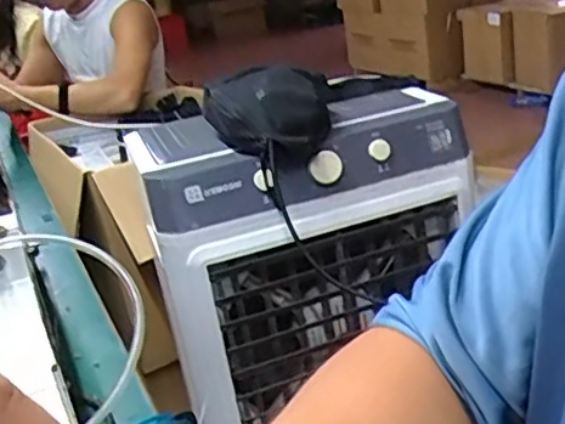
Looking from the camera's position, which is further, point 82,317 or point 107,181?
point 107,181

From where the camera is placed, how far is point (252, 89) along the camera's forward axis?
0.84 metres

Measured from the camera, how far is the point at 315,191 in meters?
0.86

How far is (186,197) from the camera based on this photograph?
822 mm

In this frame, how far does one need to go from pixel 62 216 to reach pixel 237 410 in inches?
18.51

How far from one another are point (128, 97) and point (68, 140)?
193mm

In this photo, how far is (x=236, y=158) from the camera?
2.759ft

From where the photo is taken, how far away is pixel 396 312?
394mm

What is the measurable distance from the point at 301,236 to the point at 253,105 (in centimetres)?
16.2

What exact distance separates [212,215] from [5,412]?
2.209 feet

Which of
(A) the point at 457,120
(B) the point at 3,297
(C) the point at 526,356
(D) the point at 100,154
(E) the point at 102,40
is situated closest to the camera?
(C) the point at 526,356

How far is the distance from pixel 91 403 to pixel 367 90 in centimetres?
57.1

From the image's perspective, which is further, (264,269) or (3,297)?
(264,269)

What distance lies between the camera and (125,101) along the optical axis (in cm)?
160.2

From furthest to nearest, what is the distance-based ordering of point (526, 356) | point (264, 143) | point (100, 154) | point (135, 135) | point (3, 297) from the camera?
point (100, 154)
point (135, 135)
point (264, 143)
point (3, 297)
point (526, 356)

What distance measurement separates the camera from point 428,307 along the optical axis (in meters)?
0.36

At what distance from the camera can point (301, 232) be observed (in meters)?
0.85

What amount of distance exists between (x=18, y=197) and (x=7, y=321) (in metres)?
0.47

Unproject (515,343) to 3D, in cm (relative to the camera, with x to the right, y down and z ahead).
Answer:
(10.5, 5.9, 32.3)

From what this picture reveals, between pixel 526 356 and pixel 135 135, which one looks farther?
pixel 135 135

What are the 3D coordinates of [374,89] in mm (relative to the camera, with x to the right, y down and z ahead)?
(130, -173, 1015)

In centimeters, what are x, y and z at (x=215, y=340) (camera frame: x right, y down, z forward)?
(-7.9, 15.3, 86.5)

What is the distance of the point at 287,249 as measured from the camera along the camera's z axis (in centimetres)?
86.4
